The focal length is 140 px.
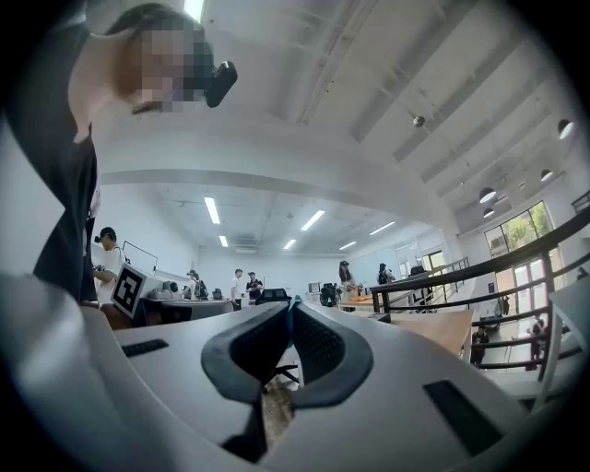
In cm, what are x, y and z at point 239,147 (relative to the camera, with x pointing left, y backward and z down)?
(64.8, -140.6, -100.4)

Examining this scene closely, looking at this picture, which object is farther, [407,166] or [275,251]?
[275,251]

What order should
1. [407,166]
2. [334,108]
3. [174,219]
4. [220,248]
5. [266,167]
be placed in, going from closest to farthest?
[266,167], [334,108], [407,166], [174,219], [220,248]

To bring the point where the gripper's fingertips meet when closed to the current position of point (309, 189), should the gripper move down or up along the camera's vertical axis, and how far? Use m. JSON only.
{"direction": "up", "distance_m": 0.585}

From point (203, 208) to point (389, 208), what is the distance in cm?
487.5

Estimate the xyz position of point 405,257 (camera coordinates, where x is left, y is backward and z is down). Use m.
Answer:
(-4.530, -4.848, 0.958)

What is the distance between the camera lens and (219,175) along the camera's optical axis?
126.8cm

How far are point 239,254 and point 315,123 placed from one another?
248.26 inches

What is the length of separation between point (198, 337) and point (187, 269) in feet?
21.859

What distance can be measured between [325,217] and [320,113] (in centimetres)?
382.4

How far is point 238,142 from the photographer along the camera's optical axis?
4.720 ft

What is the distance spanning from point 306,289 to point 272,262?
2.278 m

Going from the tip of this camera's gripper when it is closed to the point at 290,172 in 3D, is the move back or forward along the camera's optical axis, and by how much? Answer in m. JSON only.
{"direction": "forward", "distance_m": 1.389}

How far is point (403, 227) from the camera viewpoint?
519.8 cm

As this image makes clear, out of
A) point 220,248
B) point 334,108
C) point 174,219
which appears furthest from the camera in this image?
point 220,248

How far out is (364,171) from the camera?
2.116 meters

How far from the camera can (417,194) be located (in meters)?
2.838

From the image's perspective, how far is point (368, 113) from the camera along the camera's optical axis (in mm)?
1870

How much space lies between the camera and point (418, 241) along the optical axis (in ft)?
14.672

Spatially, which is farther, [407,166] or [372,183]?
[407,166]

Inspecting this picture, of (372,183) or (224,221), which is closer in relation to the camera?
(372,183)

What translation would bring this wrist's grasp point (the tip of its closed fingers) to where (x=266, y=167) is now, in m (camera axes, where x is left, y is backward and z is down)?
(0.301, -1.311, -0.784)

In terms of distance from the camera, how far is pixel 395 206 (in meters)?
2.125

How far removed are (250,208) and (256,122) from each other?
275.0 cm

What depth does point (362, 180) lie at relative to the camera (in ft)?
6.471

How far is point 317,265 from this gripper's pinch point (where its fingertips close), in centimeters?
776.9

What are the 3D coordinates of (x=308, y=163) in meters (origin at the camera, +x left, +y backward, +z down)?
(-0.168, -1.663, -0.903)
